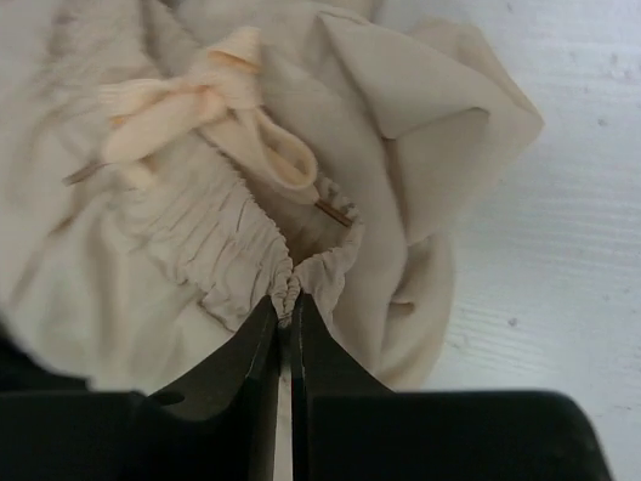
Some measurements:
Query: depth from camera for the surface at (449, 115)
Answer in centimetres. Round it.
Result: 18 centimetres
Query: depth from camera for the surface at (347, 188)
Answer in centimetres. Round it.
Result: 19 centimetres
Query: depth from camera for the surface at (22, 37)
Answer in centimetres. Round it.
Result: 21 centimetres
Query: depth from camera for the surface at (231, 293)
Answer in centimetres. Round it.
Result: 17 centimetres
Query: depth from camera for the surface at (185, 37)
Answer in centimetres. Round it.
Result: 21 centimetres
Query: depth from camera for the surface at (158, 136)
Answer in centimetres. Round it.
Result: 18 centimetres
